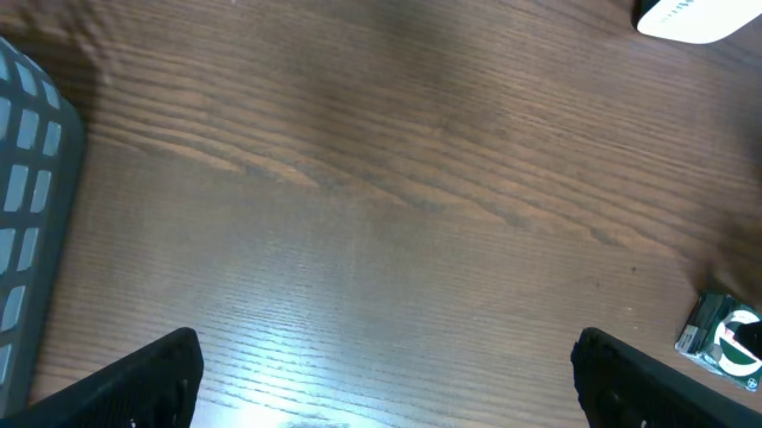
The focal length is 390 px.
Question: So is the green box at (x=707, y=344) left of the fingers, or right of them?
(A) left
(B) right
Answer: (B)

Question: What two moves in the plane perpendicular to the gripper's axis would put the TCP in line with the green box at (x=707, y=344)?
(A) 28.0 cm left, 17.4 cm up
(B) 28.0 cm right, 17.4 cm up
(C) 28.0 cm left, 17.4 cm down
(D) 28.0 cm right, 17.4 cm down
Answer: (D)

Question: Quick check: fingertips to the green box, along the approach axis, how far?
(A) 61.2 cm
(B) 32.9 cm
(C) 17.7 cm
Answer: (C)

